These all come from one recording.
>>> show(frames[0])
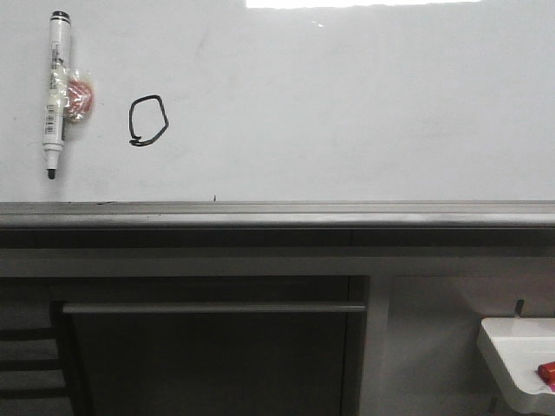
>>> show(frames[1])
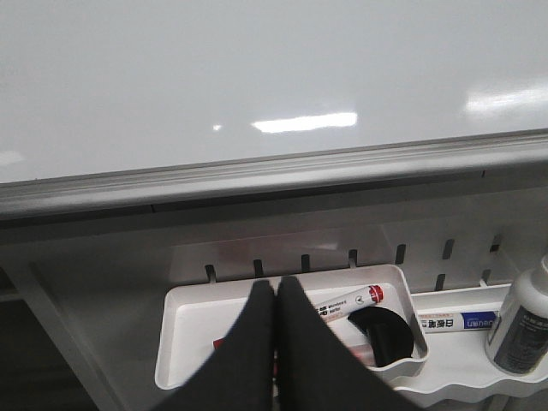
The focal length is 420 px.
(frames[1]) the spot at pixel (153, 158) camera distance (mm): 244
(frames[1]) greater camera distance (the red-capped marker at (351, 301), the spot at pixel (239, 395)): red-capped marker at (351, 301)
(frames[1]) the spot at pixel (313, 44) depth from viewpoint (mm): 240
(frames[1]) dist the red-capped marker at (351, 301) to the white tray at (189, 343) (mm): 136
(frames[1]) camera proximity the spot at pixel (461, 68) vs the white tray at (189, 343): spot at pixel (461, 68)
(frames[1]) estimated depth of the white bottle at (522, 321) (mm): 310
